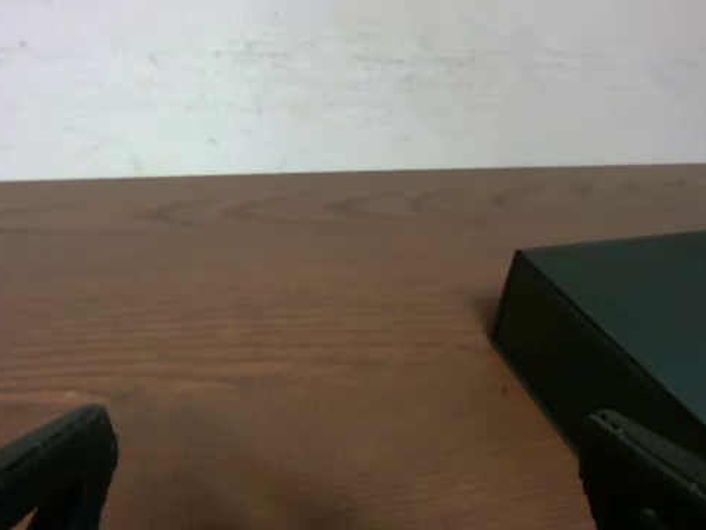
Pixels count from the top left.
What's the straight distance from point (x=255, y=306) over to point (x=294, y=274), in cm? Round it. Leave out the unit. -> 5
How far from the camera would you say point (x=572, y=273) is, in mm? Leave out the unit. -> 302
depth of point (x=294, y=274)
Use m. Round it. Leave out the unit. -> 0.42
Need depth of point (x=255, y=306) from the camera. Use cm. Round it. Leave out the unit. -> 38
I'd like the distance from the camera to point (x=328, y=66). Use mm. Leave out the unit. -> 545
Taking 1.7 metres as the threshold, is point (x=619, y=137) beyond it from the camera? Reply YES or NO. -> NO
